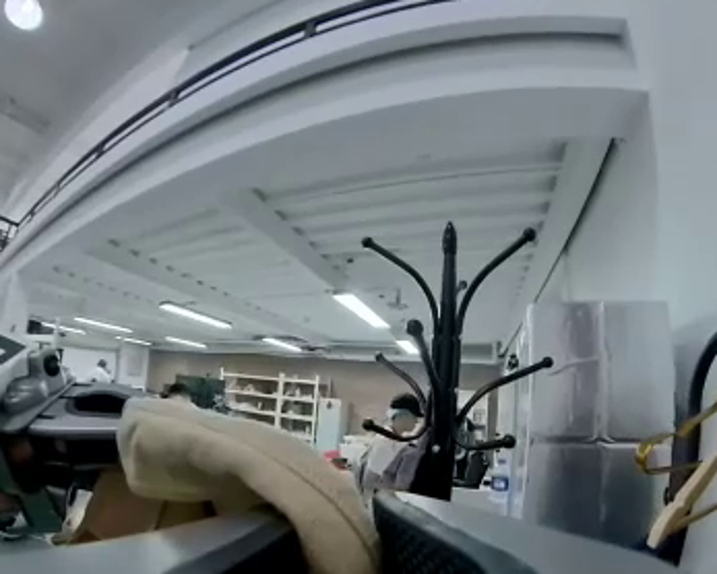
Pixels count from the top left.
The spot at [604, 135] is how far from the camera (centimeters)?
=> 95.0
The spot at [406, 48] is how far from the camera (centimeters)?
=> 107.2
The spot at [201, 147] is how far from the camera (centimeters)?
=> 141.6
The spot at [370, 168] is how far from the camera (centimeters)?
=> 174.0
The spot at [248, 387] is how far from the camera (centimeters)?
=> 492.6
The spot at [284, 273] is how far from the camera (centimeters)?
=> 333.1
